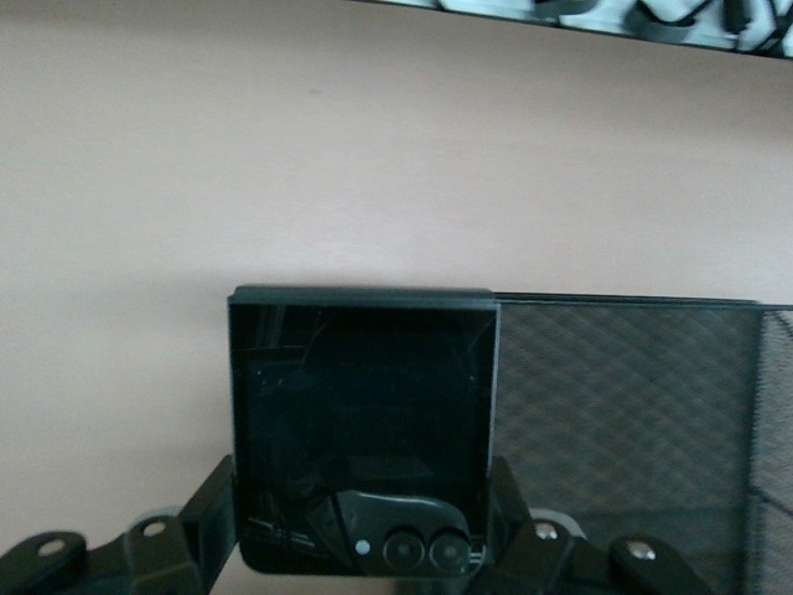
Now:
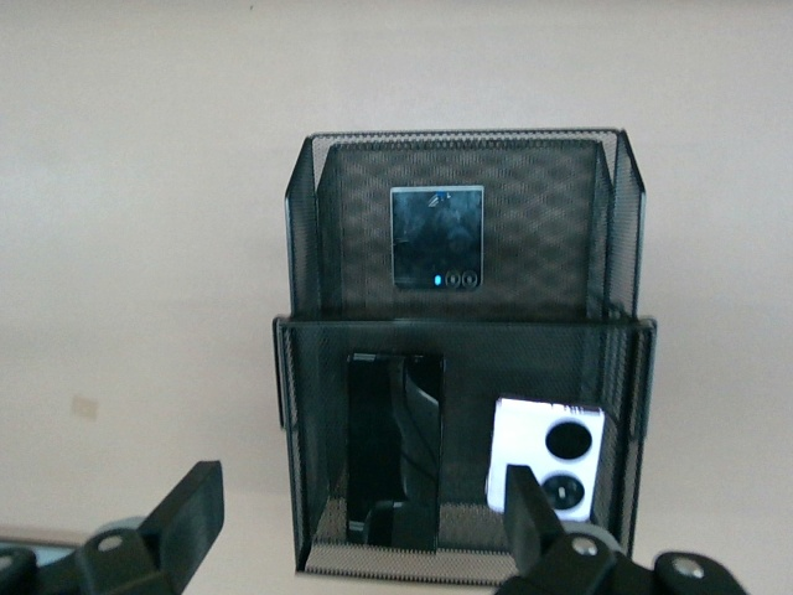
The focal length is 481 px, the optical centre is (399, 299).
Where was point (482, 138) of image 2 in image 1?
[630, 293]
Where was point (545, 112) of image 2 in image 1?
[703, 265]
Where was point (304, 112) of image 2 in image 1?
[390, 244]
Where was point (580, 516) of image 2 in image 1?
out of view
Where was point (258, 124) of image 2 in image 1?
[318, 257]
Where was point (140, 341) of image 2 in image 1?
out of view
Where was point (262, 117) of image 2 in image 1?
[325, 247]
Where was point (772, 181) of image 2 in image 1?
out of view
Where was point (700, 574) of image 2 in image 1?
on the gripper
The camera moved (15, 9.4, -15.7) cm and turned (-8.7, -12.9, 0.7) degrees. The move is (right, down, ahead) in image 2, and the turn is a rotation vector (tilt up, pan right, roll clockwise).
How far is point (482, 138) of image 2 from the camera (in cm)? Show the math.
In image 1: (630, 293)
Lens distortion: small
Corrected for the turn = (630, 293) rotated by (8.7, 12.9, -0.7) degrees = (787, 208)
Shift in x = 787 - 482 = 305 px
Pixels from centre = 787 - 399 = 388 px
Depth = (focal length * move right - pixels from centre * move ahead) / shift = (481 * 15 - 388 * (-15.7)) / 305 = (7215 - (-6091.6)) / 305 = 13306.6 / 305 = 43.6 cm
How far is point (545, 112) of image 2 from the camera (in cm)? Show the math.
In image 1: (703, 265)
Lens distortion: small
Corrected for the turn = (703, 265) rotated by (8.7, 12.9, -0.7) degrees = (894, 170)
Shift in x = 894 - 545 = 349 px
Pixels from centre = 894 - 399 = 495 px
Depth = (focal length * move right - pixels from centre * move ahead) / shift = (481 * 15 - 495 * (-15.7)) / 349 = (7215 - (-7771.5)) / 349 = 14986.5 / 349 = 42.9 cm
